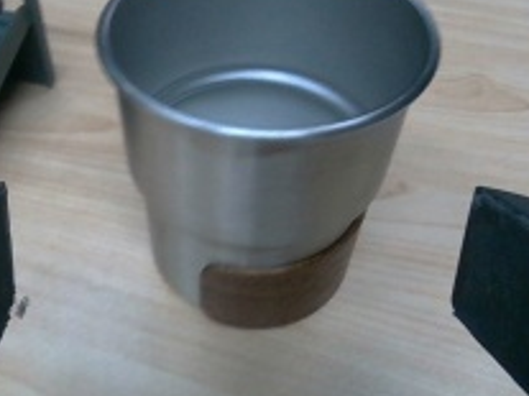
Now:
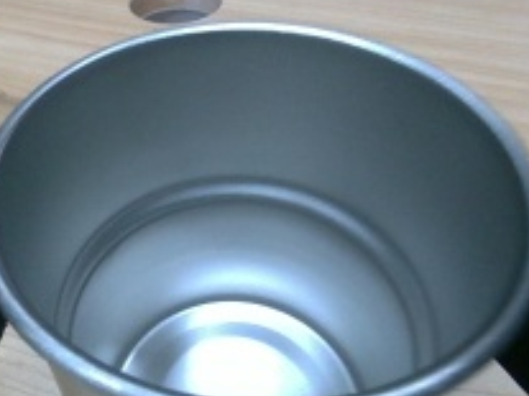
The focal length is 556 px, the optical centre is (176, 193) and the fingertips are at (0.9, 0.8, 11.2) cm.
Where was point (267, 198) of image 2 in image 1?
[270, 76]
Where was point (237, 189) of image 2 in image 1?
[249, 70]
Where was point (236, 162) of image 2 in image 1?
[245, 48]
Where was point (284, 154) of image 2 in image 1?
[283, 43]
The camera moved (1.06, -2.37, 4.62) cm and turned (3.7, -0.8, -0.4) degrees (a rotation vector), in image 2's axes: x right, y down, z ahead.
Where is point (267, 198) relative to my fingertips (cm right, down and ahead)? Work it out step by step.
Match in image 1: (270, 76)
Lens distortion: small
Without the rotation = (270, 76) rotated by (-3.7, 0.8, 0.4) degrees = (278, 113)
Disparity in y = 113 - 198 = -85 px
Pixels from centre = 113 - 193 = -80 px
Depth = (focal length * move down - pixels from centre * move ahead) / disparity = (556 * (-2.37) - (-80) * 4.62) / (-85) = (-1317.72 - (-369.6)) / (-85) = -948.12 / (-85) = 11.2 cm
Right of the camera = (x - centre x) * depth / focal length = (267 - 176) * 11.2 / 556 = 1.8 cm
Down from the camera = (y - centre y) * depth / focal length = (198 - 193) * 11.2 / 556 = 0.1 cm
Offset = (right, down, depth) - fingertips = (1.8, 0.1, 11.2) - (0.9, 0.8, 11.2) = (0.9, -0.7, 0.0) cm
Between the fingers? yes
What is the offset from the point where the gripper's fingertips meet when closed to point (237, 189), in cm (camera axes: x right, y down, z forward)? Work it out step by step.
Match in image 1: (249, 70)
Lens distortion: small
Without the rotation = (249, 70) rotated by (-3.7, 0.8, 0.4) degrees = (257, 108)
Disparity in y = 108 - 189 = -81 px
Pixels from centre = 108 - 193 = -85 px
Depth = (focal length * move down - pixels from centre * move ahead) / disparity = (556 * (-2.37) - (-85) * 4.62) / (-81) = (-1317.72 - (-392.7)) / (-81) = -925.02 / (-81) = 11.4 cm
Right of the camera = (x - centre x) * depth / focal length = (237 - 176) * 11.4 / 556 = 1.3 cm
Down from the camera = (y - centre y) * depth / focal length = (189 - 193) * 11.4 / 556 = -0.1 cm
Offset = (right, down, depth) - fingertips = (1.3, -0.1, 11.4) - (0.9, 0.8, 11.2) = (0.4, -0.9, 0.2) cm
Between the fingers? yes
